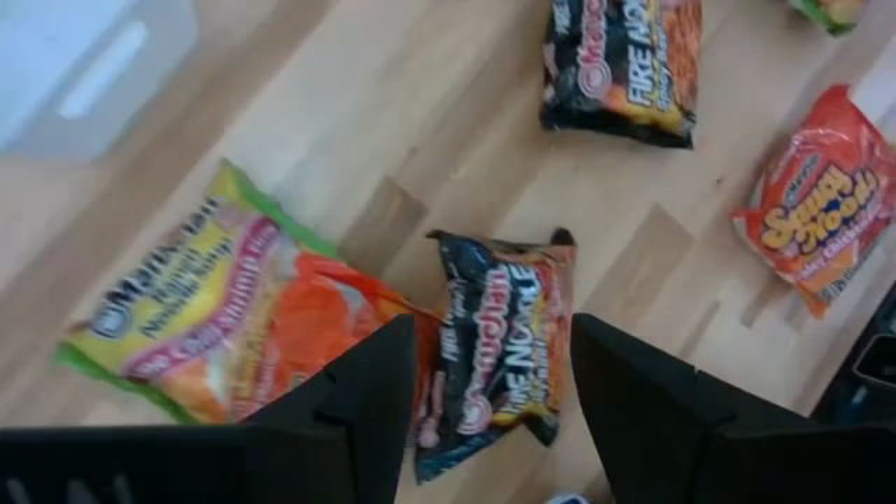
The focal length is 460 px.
A person facing toward the camera: which side of the black packet at (497, 349) is the green-edged packet at (210, 322) on for them, left or right? -> Right.
A horizontal scan of the image sees the green-edged packet at (210, 322) before the black packet at (497, 349). At which edge, right or left, does the scan finish? -> Right.
